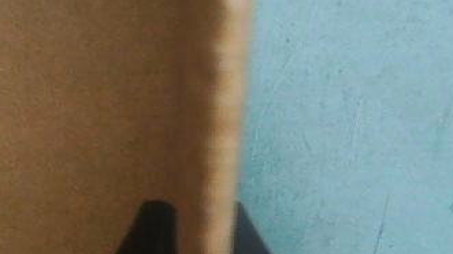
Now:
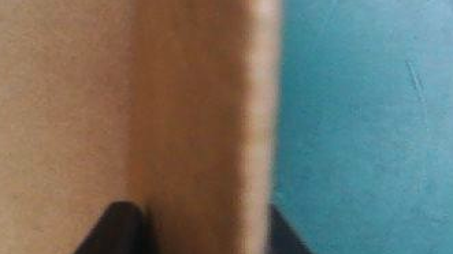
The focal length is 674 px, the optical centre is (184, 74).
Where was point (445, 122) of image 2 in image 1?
[325, 167]
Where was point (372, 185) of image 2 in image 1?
[291, 204]
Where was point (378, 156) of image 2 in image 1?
[292, 187]
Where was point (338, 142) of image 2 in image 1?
[271, 180]
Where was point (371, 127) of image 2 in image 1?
[287, 171]
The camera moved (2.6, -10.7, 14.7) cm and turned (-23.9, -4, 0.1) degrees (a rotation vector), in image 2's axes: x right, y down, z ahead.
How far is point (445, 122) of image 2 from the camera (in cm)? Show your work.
Same point in image 1: (325, 167)
Lens distortion: small
Corrected for the turn = (325, 167) rotated by (23.9, 4, -0.1) degrees = (381, -121)
Parallax in y = -121 − 122 = -243 px
Pixels from centre = -121 − 74 = -195 px
Depth = (focal length × move down − pixels from centre × move ahead) / parallax = (674 × (-10.7) − (-195) × 14.7) / (-243) = (-7211.8 − (-2866.5)) / (-243) = -4345.3 / (-243) = 17.9 cm
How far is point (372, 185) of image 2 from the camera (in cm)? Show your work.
Same point in image 1: (291, 204)
Lens distortion: small
Corrected for the turn = (291, 204) rotated by (23.9, 4, -0.1) degrees = (342, -82)
Parallax in y = -82 − 185 = -267 px
Pixels from centre = -82 − 74 = -156 px
Depth = (focal length × move down − pixels from centre × move ahead) / parallax = (674 × (-10.7) − (-156) × 14.7) / (-267) = (-7211.8 − (-2293.2)) / (-267) = -4918.6 / (-267) = 18.4 cm
